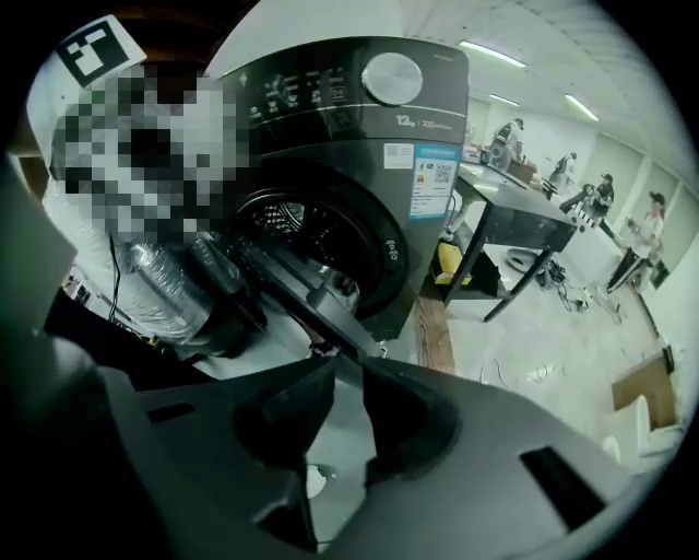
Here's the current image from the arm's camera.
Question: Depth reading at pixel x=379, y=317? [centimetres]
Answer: 51.5 cm.

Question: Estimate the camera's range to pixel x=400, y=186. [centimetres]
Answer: 20.9 cm.

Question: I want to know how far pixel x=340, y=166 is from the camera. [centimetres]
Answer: 19.8 cm.

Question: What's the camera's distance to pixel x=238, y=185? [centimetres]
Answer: 22.5 cm.

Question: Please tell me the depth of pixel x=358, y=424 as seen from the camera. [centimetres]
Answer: 49.2 cm.

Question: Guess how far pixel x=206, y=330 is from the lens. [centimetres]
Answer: 57.0 cm.

